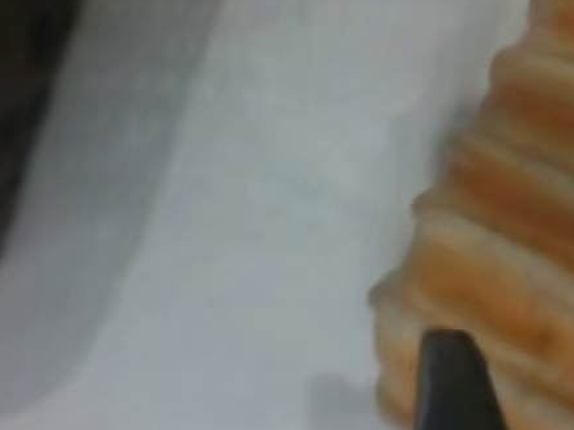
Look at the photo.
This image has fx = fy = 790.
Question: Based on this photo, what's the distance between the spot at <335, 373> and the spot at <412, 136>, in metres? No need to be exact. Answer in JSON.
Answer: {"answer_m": 0.06}

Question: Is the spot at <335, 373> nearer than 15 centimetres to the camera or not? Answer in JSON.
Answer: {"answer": false}

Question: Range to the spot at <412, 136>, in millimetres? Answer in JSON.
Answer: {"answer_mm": 192}

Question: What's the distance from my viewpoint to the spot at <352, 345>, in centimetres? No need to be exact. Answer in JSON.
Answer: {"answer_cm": 19}

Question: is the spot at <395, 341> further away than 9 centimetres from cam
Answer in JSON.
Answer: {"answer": true}

